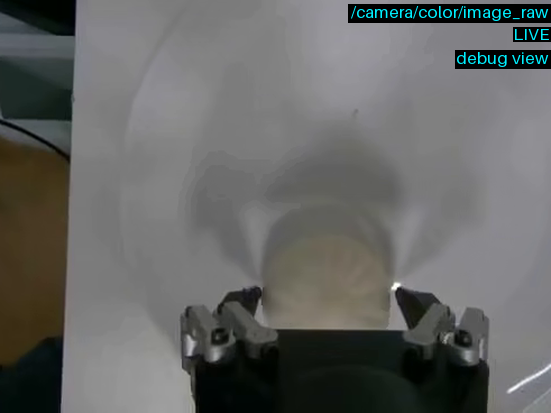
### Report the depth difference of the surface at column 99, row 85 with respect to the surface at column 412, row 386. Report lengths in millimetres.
124 millimeters.

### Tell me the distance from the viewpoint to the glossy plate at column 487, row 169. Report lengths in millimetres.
230 millimeters.

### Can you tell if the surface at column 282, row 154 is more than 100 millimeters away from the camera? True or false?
True.

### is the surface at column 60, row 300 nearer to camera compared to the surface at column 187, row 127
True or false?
False.

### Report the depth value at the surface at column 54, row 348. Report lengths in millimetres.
900 millimeters.

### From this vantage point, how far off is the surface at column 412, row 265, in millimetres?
236 millimeters.

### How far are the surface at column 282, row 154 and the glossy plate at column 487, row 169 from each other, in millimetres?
136 millimeters.

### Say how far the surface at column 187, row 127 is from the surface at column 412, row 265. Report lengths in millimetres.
169 millimeters.

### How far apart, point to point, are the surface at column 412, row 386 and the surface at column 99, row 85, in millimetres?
252 millimeters.

